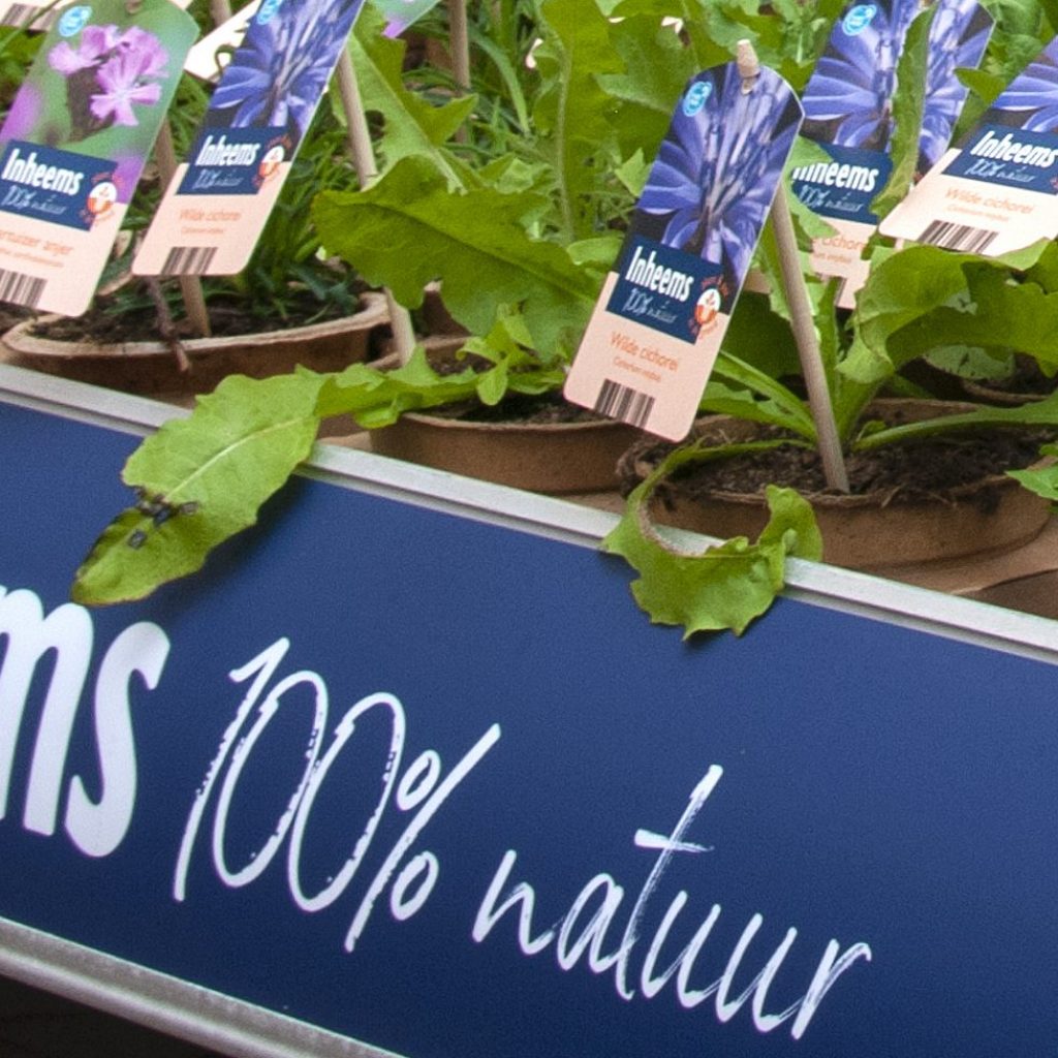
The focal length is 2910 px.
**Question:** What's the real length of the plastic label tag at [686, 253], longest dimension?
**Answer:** 4.1 in.

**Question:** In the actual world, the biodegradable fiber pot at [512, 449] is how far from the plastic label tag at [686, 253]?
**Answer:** 6.2 in.

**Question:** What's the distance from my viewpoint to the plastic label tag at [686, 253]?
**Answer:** 31.9 in.

